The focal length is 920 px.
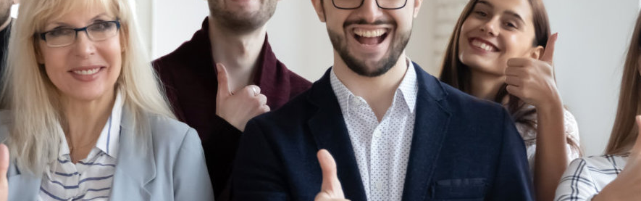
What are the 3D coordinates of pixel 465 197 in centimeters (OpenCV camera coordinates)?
(26, 18, 172)

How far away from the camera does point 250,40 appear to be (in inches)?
101

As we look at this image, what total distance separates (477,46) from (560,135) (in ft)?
1.44

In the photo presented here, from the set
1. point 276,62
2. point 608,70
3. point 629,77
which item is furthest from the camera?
point 608,70

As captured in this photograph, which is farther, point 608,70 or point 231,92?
point 608,70

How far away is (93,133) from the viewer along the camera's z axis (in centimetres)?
199

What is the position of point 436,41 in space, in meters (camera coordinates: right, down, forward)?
(0.71, -0.36, 5.74)

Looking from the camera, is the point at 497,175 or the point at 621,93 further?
the point at 621,93

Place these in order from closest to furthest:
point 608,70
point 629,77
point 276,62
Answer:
point 629,77
point 276,62
point 608,70

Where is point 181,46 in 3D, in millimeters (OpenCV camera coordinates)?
(-398, -153, 2605)

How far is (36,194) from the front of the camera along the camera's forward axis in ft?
6.22

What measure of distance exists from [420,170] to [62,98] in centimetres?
83

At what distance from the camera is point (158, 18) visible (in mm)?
5357

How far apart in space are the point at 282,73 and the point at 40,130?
900mm

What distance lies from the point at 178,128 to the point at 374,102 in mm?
463

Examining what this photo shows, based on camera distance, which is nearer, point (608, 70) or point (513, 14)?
point (513, 14)

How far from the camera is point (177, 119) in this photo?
2.17 m

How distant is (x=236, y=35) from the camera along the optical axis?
2.55 meters

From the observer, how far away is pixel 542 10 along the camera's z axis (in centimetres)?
250

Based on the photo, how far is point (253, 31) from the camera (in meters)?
2.55

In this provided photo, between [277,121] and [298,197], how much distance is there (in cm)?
17

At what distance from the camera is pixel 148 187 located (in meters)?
1.91

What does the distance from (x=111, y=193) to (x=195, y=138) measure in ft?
0.77
